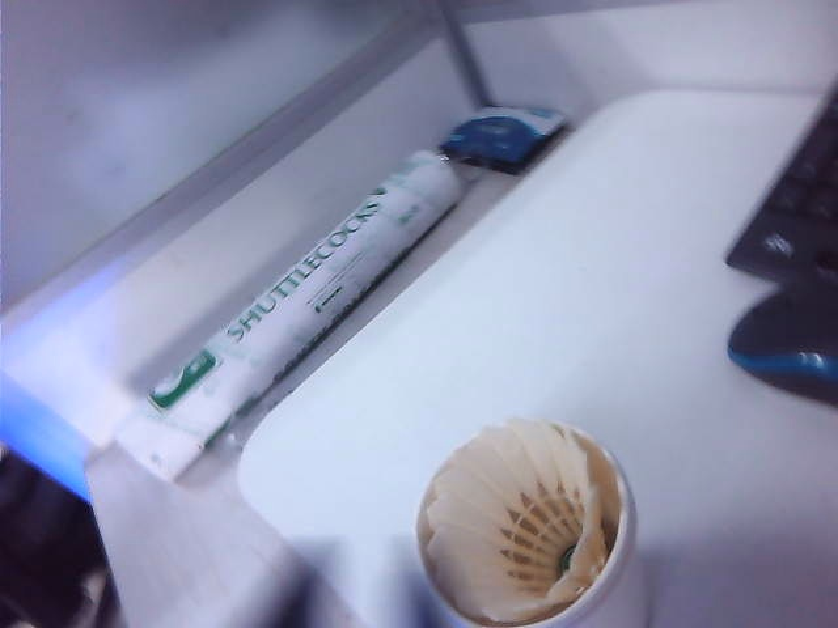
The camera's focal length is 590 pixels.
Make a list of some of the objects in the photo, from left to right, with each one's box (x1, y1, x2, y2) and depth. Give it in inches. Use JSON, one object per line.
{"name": "white shuttlecock tube", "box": [117, 150, 465, 480], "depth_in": 19.1}
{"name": "white shuttlecock tube", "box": [418, 420, 646, 628], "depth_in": 8.3}
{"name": "blue plastic packet", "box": [440, 107, 566, 174], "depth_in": 25.2}
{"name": "black keyboard", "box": [727, 89, 838, 287], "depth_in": 12.4}
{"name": "black computer mouse", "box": [728, 284, 838, 406], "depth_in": 10.6}

